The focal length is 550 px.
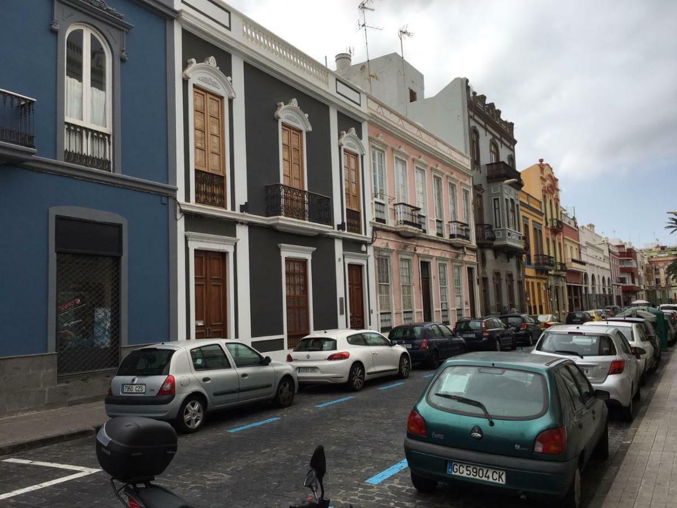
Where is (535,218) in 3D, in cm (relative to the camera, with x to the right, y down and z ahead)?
(1581, -283, 4444)

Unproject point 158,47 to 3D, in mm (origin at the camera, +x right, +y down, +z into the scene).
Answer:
(-4442, -5111, 13703)

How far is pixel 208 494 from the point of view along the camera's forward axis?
226 inches

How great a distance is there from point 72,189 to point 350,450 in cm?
795

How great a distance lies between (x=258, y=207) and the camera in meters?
16.3

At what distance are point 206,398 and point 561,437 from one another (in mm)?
6050

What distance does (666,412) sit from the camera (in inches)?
378

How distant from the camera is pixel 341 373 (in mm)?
12414

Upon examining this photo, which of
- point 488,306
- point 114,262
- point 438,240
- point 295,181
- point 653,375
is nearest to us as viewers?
point 114,262

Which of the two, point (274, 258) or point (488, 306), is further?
point (488, 306)

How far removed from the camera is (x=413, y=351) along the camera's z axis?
54.4 ft

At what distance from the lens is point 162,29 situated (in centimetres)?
1387

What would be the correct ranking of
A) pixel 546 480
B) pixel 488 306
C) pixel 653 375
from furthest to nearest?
pixel 488 306 → pixel 653 375 → pixel 546 480

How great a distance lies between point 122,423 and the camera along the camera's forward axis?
3.37m

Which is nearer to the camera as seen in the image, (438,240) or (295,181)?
(295,181)

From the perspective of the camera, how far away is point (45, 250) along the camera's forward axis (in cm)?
1089

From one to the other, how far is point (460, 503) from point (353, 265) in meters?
15.8

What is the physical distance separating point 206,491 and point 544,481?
133 inches

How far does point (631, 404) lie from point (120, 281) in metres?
10.3

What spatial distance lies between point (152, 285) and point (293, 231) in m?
5.48

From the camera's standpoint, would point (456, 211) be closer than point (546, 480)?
No

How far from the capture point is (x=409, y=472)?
21.0 ft

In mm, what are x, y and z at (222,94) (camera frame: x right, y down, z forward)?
(-3225, -4434, 15422)
